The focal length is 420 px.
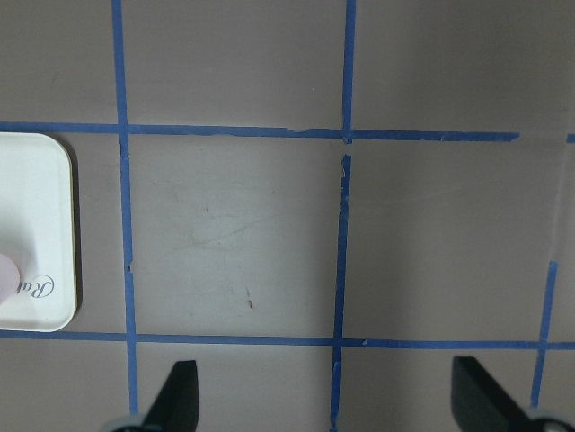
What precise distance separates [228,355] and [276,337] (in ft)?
0.202

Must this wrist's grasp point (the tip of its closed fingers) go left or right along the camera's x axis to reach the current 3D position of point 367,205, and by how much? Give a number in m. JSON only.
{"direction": "right", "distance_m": 0.073}

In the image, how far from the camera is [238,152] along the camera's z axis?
45.3 cm

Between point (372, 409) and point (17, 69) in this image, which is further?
point (372, 409)

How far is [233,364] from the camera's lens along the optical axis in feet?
1.625

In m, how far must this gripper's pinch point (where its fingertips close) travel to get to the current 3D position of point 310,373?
0.360

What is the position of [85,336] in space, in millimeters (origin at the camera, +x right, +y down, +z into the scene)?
(-240, 139, 490)

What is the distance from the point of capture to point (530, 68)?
0.436 meters

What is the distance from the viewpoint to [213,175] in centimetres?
45.7

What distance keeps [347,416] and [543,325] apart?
25.5 cm

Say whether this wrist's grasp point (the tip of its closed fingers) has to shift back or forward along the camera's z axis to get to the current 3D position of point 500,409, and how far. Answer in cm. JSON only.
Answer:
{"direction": "back", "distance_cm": 4.8}

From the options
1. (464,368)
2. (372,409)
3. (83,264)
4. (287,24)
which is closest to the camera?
(464,368)

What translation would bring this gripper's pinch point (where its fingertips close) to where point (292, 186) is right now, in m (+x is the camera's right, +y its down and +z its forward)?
(-0.010, -0.091, 0.299)

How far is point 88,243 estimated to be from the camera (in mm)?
470

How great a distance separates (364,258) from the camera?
47.3cm

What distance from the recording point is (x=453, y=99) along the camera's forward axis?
442 mm

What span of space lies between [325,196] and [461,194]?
150mm

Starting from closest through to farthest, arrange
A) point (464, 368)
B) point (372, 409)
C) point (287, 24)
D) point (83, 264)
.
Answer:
point (464, 368) < point (287, 24) < point (83, 264) < point (372, 409)

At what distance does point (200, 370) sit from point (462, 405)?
414mm

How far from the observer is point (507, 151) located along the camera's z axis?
45.1cm

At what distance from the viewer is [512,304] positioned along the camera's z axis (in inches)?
18.94

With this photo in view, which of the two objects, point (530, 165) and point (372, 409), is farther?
point (372, 409)

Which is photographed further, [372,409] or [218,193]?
[372,409]

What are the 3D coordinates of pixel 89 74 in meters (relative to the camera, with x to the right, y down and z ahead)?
(-0.212, -0.151, 0.439)

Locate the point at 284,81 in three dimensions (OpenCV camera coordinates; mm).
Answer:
(-6, -143, 439)

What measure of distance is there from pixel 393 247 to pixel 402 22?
0.237 metres

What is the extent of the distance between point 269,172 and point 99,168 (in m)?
0.186
